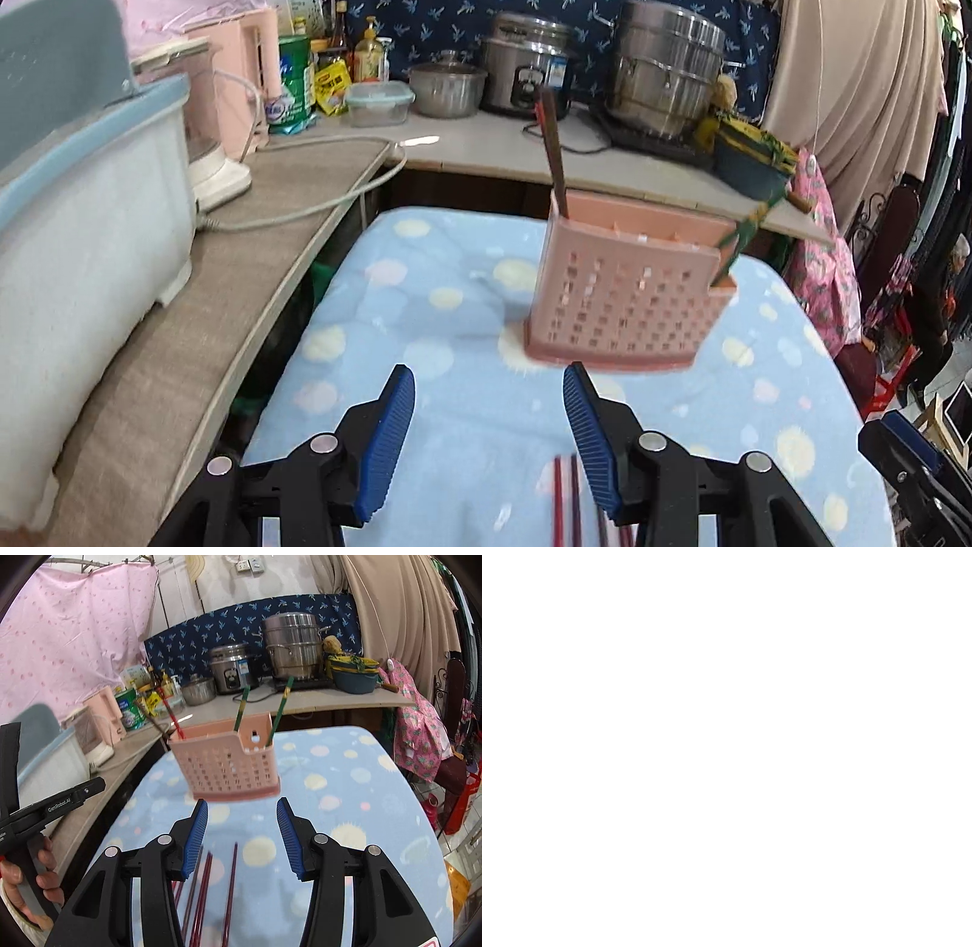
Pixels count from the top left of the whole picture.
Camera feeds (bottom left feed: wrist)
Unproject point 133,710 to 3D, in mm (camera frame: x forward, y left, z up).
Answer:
(788, 535, 232)

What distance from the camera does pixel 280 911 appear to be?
0.175 m

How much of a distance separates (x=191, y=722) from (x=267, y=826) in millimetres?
553

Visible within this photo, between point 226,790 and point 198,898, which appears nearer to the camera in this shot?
point 198,898

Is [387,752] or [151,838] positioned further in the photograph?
[387,752]

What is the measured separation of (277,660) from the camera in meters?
0.755

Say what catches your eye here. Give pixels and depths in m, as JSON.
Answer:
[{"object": "pink slotted holder", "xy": [229, 763], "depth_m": 0.321}, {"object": "blue dotted cloth", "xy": [347, 826], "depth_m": 0.252}, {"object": "tabletop", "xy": [316, 700], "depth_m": 0.664}]

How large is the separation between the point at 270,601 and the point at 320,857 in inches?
48.90

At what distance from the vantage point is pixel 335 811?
11.15 inches

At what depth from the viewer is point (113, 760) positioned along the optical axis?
1.740 feet

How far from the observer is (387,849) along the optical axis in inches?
7.55

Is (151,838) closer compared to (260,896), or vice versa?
(260,896)

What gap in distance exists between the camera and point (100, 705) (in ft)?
1.900

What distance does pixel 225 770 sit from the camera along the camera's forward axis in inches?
12.96

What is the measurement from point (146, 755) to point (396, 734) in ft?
3.686

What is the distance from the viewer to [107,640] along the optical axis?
0.713 m

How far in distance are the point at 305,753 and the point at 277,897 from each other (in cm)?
33.8

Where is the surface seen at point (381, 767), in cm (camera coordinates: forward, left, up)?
(32.8, -30.9, -2.2)
